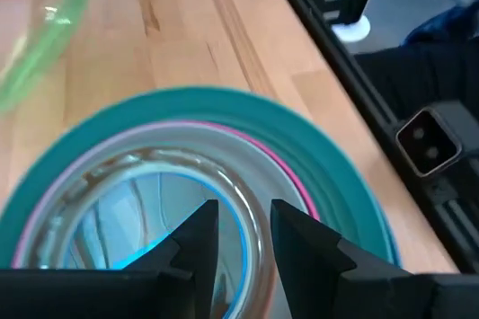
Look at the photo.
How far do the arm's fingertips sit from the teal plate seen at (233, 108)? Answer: about 15.4 cm
